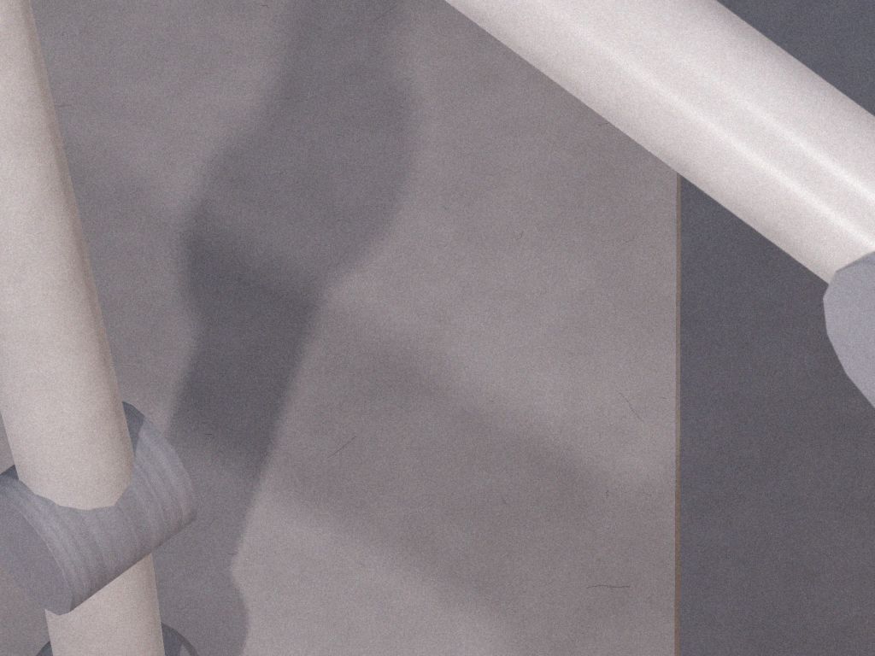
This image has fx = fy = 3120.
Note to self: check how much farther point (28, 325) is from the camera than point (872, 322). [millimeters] 231 mm
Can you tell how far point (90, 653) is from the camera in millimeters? 1140 mm
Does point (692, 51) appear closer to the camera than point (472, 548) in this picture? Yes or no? yes
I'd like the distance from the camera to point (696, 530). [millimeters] 2138 mm
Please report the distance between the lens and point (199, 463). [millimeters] 1305 mm
